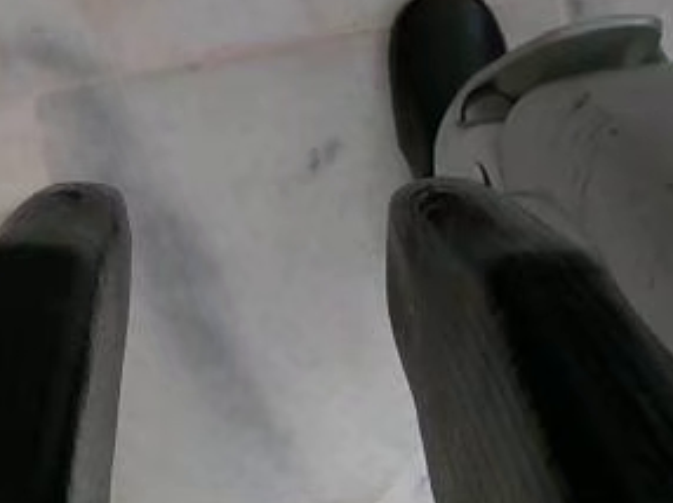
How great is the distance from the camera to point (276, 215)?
64.6 cm

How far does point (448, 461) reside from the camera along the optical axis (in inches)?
3.60

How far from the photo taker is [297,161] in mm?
637

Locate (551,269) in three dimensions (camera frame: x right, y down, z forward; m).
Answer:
(0.016, 0.001, 0.076)

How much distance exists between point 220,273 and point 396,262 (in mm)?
561

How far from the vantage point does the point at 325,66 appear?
62.2 centimetres

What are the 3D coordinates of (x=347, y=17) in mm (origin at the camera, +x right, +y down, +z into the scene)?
(6, -152, 614)

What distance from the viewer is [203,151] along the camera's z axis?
63.6 centimetres

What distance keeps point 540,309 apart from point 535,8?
57.3cm

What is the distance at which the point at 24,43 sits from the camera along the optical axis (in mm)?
619

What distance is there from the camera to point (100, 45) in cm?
61.9

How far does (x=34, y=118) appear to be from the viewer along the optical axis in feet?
2.070

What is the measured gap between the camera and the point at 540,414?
0.223 ft

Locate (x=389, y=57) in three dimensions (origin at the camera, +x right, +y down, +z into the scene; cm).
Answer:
(3.3, -12.6, 61.9)
